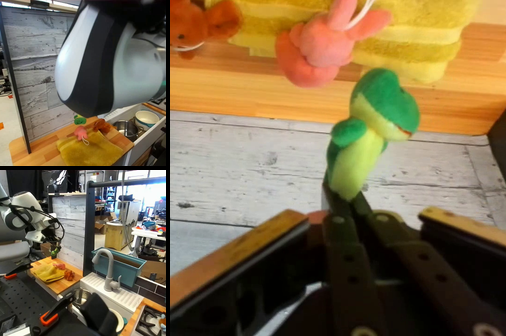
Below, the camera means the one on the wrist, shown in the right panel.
The distance between the lens and the whitewashed plank-patterned panel at <223, 187> is 0.27 metres.
Measured from the camera, the surface at <300, 206> is 0.28 metres away.
Of the surface at <469, 238> and the surface at <347, 295>, the one nearer the lens is the surface at <347, 295>.
The surface at <381, 237> is at a depth of 0.12 metres.
